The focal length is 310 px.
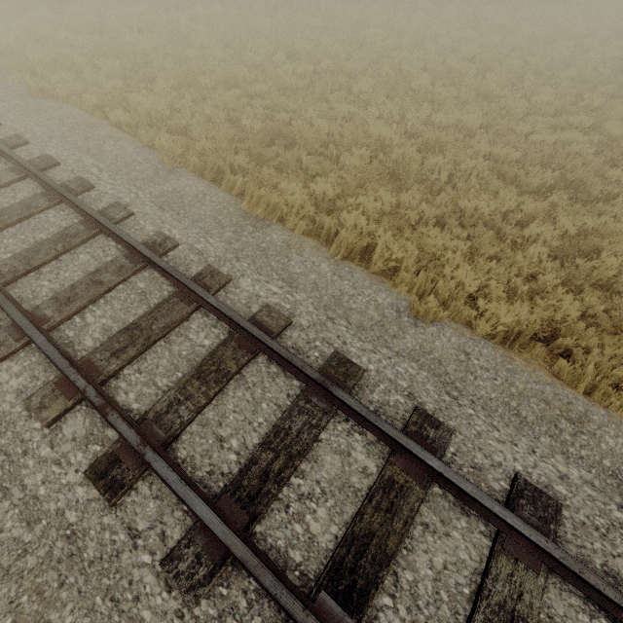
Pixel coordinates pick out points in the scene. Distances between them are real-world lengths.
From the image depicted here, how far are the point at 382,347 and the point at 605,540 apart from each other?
2.64 meters

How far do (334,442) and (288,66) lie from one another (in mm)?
10625

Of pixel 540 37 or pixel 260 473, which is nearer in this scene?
pixel 260 473

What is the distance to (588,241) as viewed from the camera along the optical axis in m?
5.34

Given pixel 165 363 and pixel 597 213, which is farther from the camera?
pixel 597 213

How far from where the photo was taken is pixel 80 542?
262 cm

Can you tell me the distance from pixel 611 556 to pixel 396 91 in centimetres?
1132

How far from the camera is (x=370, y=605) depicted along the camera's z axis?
7.94ft

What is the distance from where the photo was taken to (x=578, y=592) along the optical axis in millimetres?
2574

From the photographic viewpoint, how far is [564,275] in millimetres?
5430

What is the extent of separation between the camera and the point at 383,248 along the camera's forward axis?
5.24 m

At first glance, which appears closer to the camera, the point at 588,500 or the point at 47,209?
the point at 588,500

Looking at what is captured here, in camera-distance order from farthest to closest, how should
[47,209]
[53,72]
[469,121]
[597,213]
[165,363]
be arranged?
[53,72], [469,121], [597,213], [47,209], [165,363]

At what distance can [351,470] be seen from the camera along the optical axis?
119 inches

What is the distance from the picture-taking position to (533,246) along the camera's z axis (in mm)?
5363

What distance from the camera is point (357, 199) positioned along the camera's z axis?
5.69 m

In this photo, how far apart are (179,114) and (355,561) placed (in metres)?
9.67

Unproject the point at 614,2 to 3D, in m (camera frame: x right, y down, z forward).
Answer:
(17.31, -17.64, 17.78)

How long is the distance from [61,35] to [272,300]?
12968 mm

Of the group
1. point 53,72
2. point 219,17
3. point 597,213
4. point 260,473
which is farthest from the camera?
point 219,17

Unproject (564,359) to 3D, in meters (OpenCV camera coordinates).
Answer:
(3.79, 0.72, 4.67)

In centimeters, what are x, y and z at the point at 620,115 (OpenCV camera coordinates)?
(874, -554, 880)

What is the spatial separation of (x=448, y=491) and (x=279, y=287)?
9.85 feet
